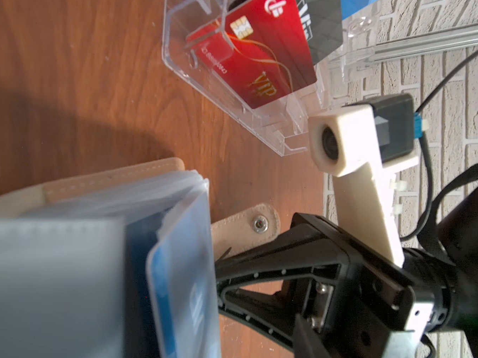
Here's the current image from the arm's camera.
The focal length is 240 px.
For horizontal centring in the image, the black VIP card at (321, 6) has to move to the left.
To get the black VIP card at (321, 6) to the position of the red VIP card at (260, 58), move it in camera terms 1.4 inches to the left, 1.0 inches down and 0.2 inches forward.
